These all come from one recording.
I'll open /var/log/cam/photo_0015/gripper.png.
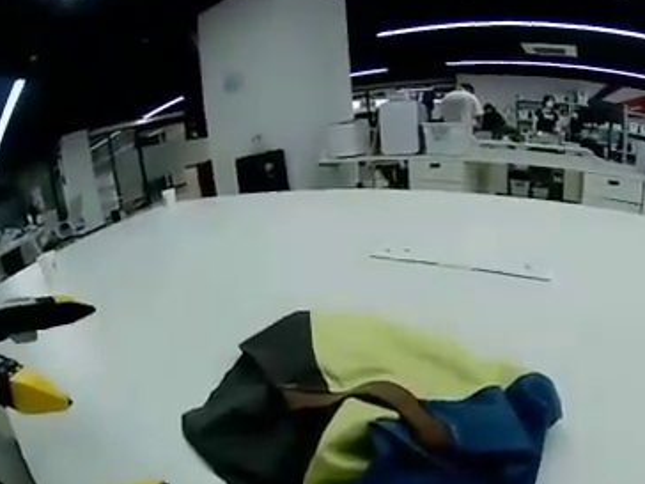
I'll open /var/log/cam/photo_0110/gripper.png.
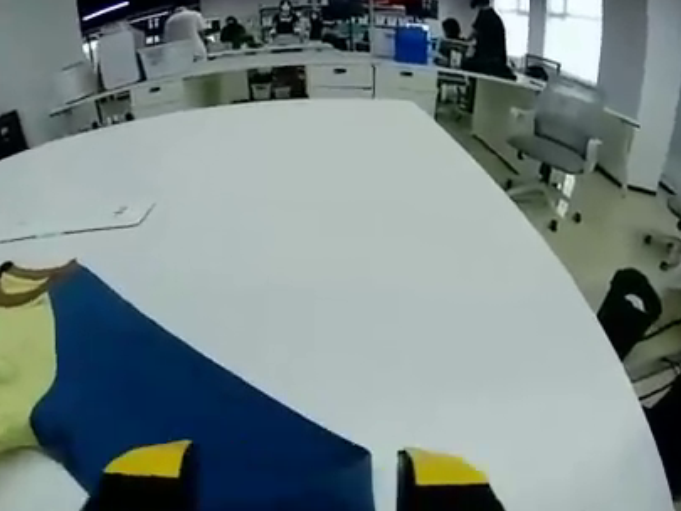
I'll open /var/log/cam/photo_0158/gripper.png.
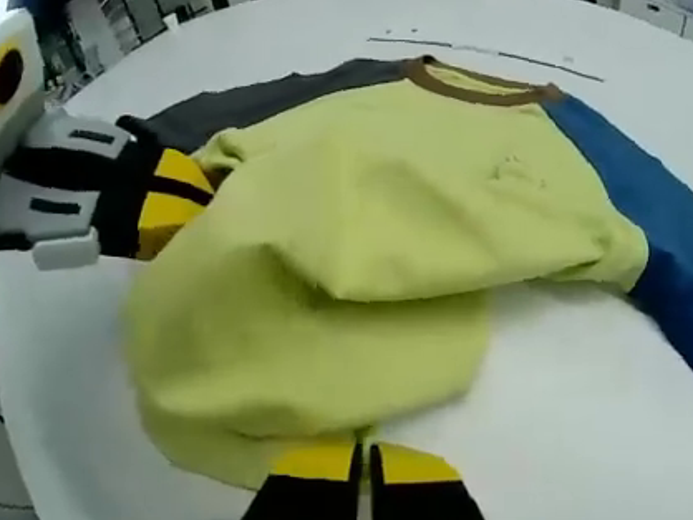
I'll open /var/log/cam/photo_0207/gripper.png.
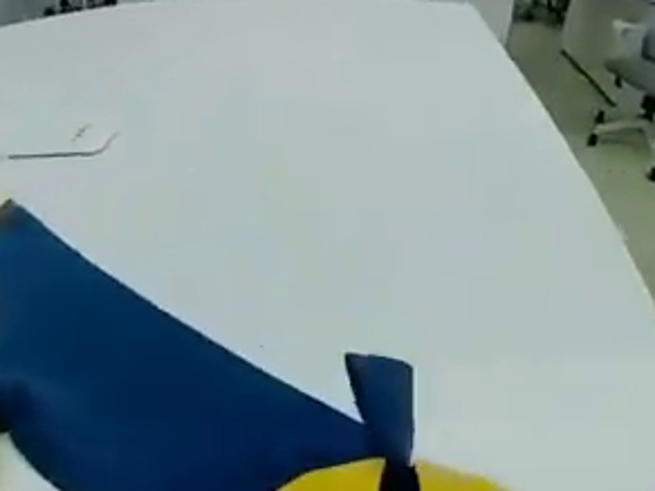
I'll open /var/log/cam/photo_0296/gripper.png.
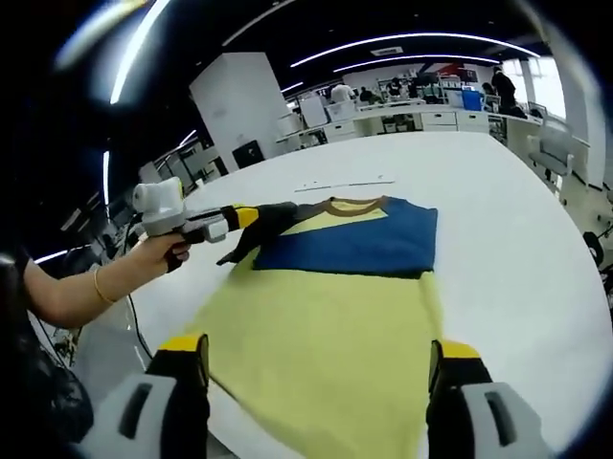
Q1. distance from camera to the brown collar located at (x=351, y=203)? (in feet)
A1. 1.4 ft

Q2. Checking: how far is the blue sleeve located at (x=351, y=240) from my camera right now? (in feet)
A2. 1.1 ft

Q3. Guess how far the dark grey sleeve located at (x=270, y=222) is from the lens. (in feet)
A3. 1.2 ft

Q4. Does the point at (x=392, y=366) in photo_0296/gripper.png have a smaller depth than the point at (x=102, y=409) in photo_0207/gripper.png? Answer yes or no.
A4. yes

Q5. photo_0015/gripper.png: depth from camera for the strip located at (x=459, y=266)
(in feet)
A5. 1.8 ft

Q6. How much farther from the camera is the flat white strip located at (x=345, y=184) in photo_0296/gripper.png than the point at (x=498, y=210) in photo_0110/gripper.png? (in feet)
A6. 0.4 ft

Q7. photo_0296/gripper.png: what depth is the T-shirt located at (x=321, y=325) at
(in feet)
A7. 0.7 ft

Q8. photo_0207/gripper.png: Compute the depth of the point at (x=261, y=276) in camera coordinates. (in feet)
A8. 1.0 ft

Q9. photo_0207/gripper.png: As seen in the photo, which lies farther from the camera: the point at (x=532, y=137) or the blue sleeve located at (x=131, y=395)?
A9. the point at (x=532, y=137)

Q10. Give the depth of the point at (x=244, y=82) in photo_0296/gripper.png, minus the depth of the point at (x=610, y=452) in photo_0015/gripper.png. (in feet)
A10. 6.6 ft

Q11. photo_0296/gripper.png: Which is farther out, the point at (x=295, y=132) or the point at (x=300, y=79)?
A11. the point at (x=300, y=79)

